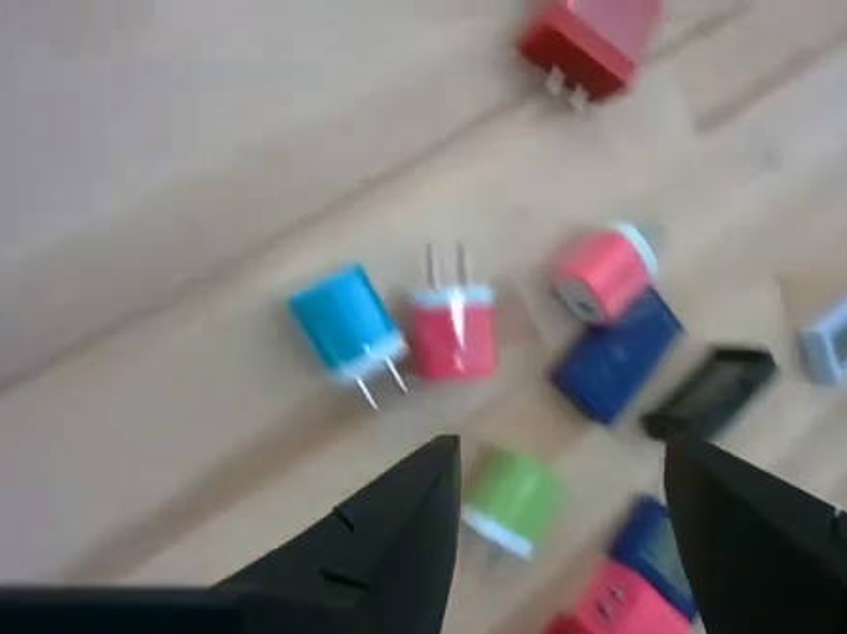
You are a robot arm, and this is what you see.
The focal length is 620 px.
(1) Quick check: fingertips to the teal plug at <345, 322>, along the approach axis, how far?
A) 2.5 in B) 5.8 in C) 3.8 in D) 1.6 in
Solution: C) 3.8 in
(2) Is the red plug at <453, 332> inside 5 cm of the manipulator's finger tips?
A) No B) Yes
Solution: A) No
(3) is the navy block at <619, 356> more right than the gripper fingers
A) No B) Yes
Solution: B) Yes
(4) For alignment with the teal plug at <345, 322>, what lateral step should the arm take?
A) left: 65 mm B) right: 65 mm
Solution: A) left: 65 mm
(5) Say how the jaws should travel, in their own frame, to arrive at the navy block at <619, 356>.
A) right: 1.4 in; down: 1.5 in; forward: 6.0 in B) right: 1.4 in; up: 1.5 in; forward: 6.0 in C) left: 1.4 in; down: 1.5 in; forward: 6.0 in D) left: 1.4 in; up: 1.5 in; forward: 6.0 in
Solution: A) right: 1.4 in; down: 1.5 in; forward: 6.0 in
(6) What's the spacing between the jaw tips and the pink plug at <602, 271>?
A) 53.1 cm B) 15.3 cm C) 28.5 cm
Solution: B) 15.3 cm
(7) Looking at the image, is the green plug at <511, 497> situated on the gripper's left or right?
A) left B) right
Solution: A) left
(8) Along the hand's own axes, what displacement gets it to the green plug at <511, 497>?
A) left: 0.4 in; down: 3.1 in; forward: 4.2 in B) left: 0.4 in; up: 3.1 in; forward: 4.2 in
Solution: A) left: 0.4 in; down: 3.1 in; forward: 4.2 in
